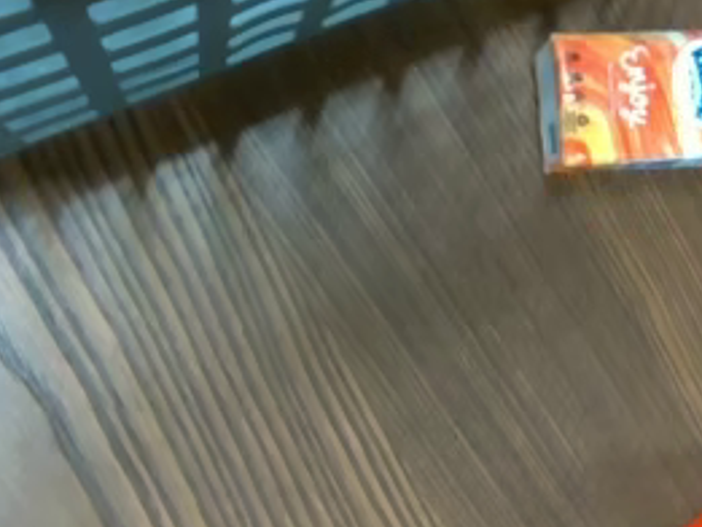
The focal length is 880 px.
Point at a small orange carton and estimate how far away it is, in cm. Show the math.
Position in the image: (633, 84)
Endpoints: (630, 34), (633, 168)
Apparent size = √((633 - 630)² + (168 - 34)²) = 134 px
True size ≈ 5.4 cm
Depth = focal length · true size / apparent size = 880 · 5.4 / 134 = 35.5 cm
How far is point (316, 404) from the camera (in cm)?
35.5
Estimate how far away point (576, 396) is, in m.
0.375
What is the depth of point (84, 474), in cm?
34.0
